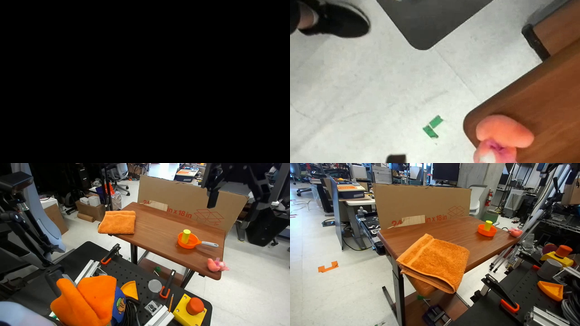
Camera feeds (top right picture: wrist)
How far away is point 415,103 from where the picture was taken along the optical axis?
1.271 m

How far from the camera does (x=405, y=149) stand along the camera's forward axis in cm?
133.3

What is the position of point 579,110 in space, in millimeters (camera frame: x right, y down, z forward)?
(141, 29, 397)

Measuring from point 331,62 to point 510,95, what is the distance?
0.946m

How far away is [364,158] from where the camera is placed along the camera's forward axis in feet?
4.468

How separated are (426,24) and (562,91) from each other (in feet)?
0.526

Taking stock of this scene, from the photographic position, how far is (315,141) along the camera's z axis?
1369mm

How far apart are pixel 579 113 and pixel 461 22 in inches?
6.08

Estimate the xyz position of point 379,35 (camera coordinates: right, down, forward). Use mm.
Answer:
(-160, -131, 1218)

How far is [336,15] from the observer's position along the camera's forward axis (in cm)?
113.9

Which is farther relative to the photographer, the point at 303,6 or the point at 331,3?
the point at 331,3

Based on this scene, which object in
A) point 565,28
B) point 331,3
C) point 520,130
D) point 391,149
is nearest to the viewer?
point 520,130

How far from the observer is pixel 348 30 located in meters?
1.174

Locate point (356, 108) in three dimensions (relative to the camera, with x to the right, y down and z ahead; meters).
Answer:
(-0.248, 0.088, 1.307)

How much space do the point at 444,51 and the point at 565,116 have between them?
817 millimetres

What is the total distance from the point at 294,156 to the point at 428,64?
1.896 feet

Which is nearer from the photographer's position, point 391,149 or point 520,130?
point 520,130

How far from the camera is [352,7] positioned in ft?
3.902

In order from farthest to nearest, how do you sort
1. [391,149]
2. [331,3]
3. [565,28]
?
[391,149] → [331,3] → [565,28]

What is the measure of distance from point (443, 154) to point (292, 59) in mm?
554

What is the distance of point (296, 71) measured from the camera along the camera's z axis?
1296mm

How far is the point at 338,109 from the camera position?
131.8 cm

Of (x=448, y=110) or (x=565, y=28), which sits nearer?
(x=565, y=28)
